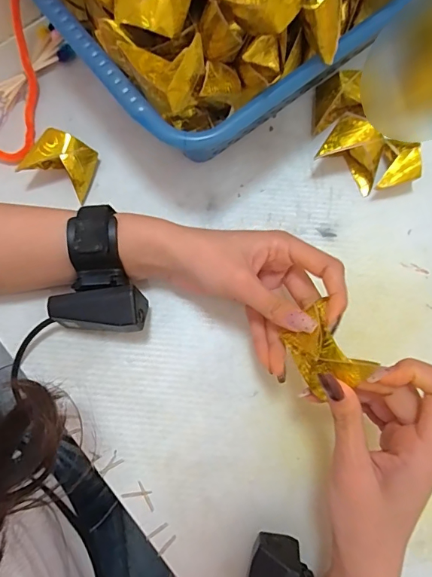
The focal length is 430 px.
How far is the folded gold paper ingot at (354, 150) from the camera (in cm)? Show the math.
Endpoints: (319, 149), (371, 190)
Physical size ≈ 5.8 cm
Size in pixels = √((371 − 319)² + (190 − 149)²) = 66 px
Distance = focal length × physical size / size in pixels = 430 × 5.8 / 66 = 37.8 cm
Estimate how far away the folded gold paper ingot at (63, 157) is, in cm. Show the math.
Endpoints: (32, 146), (94, 179)
Physical size ≈ 6.1 cm
Size in pixels = √((94 − 32)² + (179 − 146)²) = 70 px
Distance = focal length × physical size / size in pixels = 430 × 6.1 / 70 = 37.5 cm
